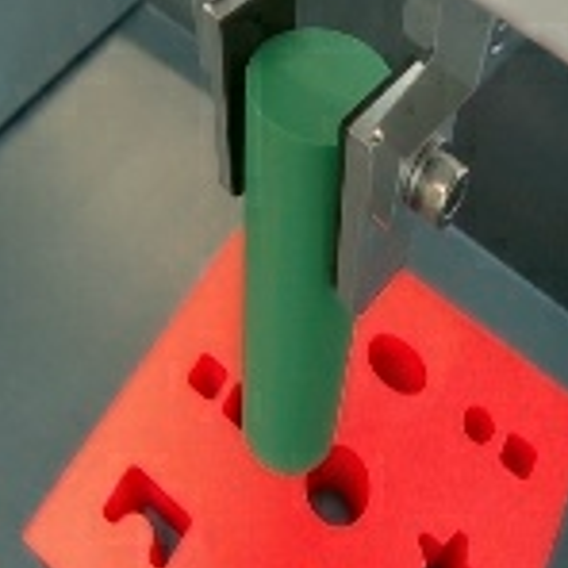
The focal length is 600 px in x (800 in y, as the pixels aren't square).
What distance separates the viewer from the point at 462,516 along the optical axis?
0.317 meters

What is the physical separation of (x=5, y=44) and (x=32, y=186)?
0.313 ft

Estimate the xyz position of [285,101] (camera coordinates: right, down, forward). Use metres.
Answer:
(0.000, -0.029, 0.128)

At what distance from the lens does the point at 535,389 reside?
0.354 m

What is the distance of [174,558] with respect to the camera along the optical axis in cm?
29.9

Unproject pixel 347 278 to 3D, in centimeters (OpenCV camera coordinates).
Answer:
(1.4, -0.1, 13.2)

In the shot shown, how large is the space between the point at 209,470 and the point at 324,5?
0.888ft

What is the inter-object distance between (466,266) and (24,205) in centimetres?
33.5

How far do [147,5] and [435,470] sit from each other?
0.411 metres

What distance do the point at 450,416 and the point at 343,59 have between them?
240mm

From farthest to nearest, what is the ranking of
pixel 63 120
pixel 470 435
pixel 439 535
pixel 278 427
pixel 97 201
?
pixel 63 120 > pixel 97 201 > pixel 470 435 > pixel 439 535 > pixel 278 427

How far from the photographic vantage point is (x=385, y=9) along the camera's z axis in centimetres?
42.0

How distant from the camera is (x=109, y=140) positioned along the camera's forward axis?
486 millimetres

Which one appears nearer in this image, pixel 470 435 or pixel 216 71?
pixel 216 71

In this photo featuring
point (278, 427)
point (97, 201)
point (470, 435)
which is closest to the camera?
point (278, 427)

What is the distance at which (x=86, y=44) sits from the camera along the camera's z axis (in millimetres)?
525

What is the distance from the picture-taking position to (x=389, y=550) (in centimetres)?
30.7

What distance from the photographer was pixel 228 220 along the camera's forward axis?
0.458 m

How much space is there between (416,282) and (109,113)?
0.277m

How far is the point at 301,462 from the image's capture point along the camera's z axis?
0.625 feet

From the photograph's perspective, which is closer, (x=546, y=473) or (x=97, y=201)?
(x=546, y=473)

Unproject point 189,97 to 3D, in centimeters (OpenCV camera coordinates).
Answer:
(-7.9, -11.7, 51.1)

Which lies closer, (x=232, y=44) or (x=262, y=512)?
(x=232, y=44)
